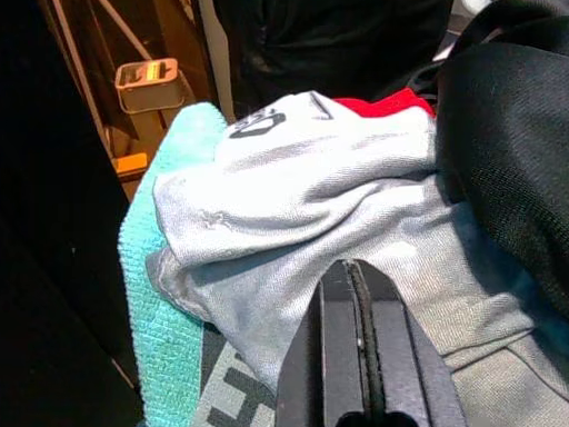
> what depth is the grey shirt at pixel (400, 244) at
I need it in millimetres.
128 millimetres.
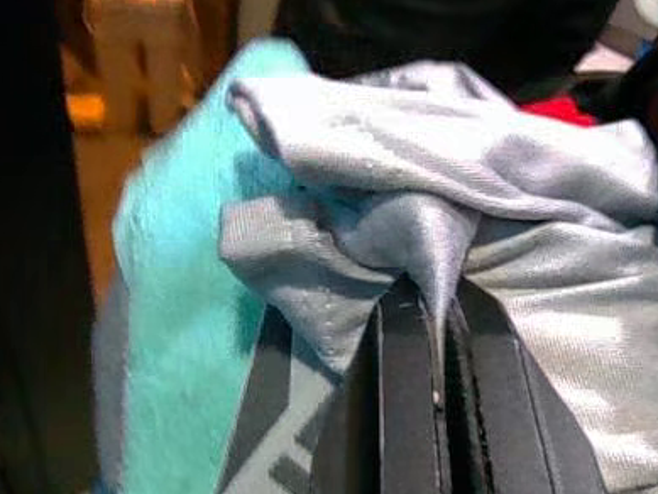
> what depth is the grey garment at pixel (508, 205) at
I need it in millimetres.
120 millimetres.
